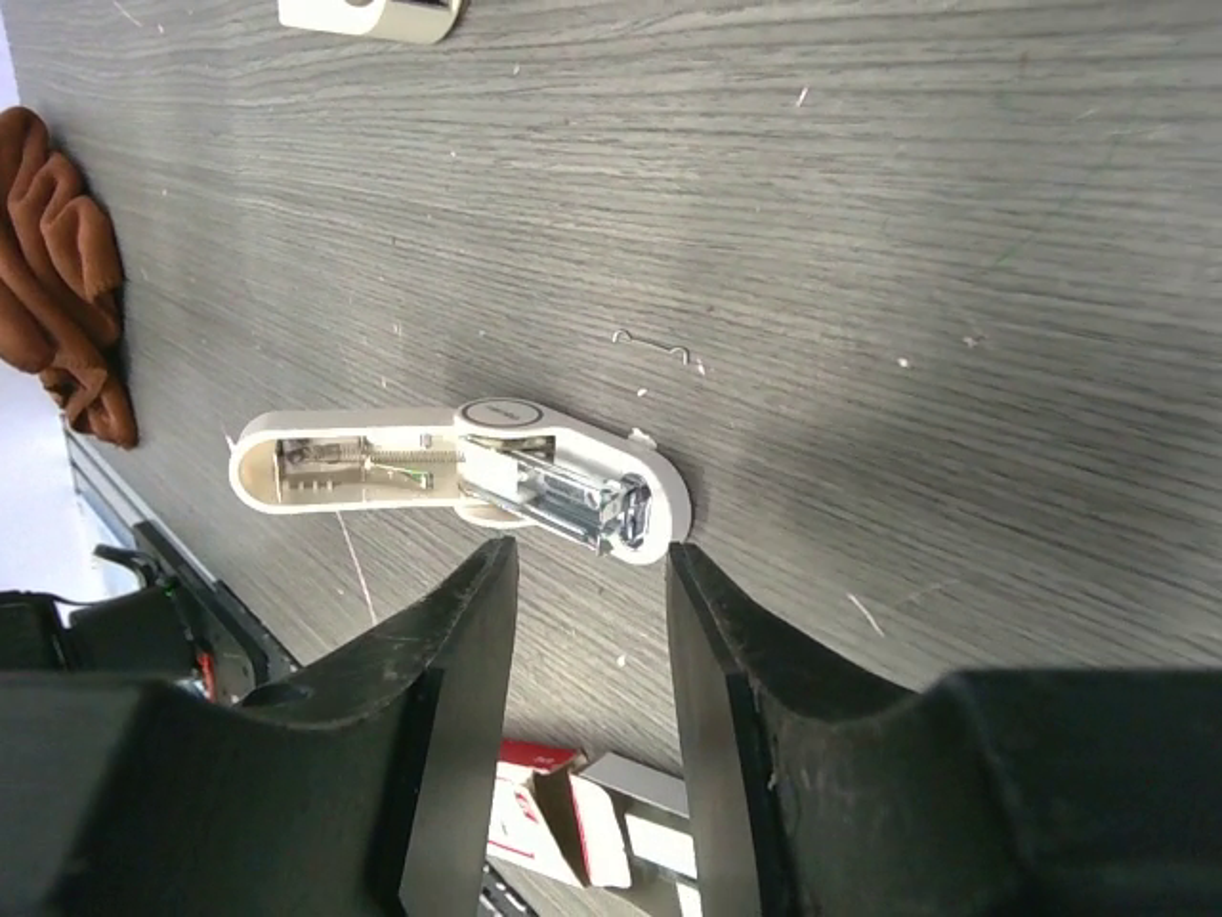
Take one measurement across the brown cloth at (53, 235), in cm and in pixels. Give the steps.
True size ≈ 19.4 cm
Edges: (43, 122), (71, 424)
Apparent size = √((71 − 43)² + (424 − 122)²) = 303 px
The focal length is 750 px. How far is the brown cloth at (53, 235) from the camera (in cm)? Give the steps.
Depth = focal length × true size / apparent size = 750 × 19.4 / 303 = 48.0 cm
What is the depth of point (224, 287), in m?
0.34
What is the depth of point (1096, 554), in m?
0.12
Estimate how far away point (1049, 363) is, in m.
0.12
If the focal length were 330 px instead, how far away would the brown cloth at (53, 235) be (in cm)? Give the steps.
Depth = focal length × true size / apparent size = 330 × 19.4 / 303 = 21.1 cm
